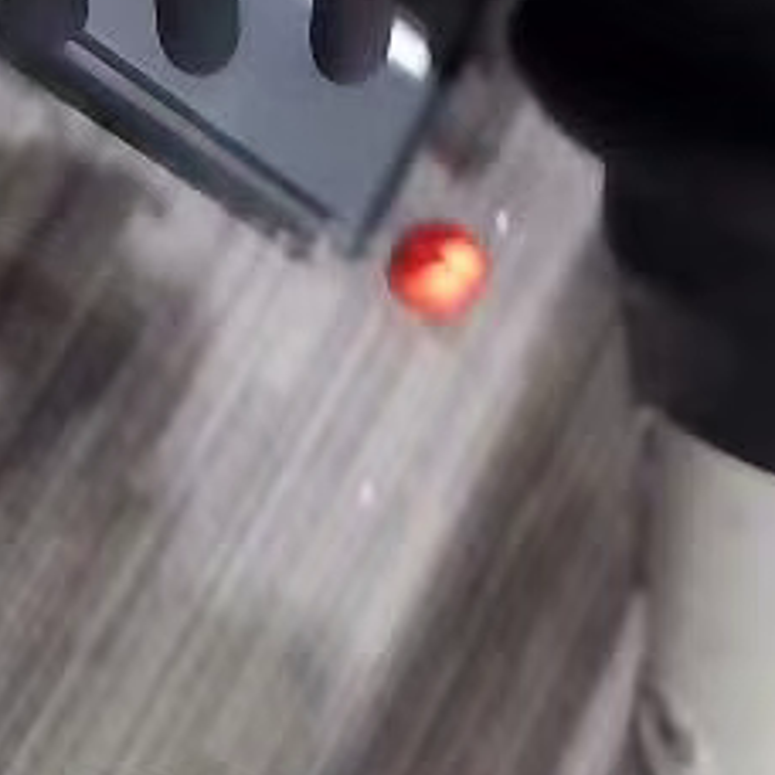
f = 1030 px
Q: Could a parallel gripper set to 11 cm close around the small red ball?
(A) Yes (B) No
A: A
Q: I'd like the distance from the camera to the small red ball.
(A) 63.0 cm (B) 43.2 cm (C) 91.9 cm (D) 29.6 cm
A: A
